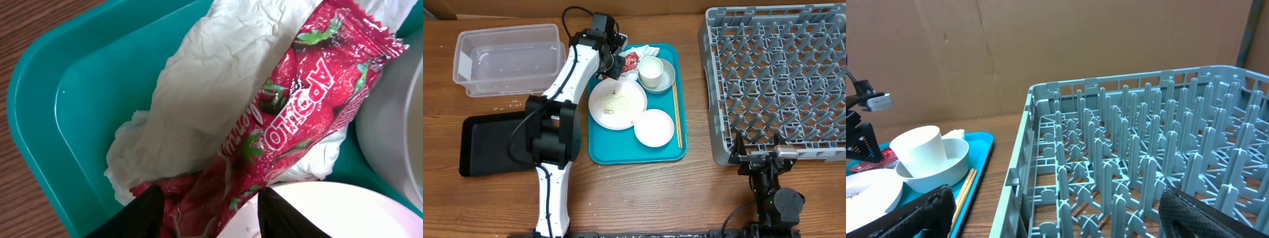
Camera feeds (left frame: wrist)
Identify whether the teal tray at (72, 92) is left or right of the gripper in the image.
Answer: left
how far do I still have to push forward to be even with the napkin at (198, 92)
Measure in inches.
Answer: 0.9 in
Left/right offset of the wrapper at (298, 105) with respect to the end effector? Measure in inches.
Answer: right by 1.2 in
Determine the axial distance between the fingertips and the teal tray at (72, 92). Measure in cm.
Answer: 5.3 cm
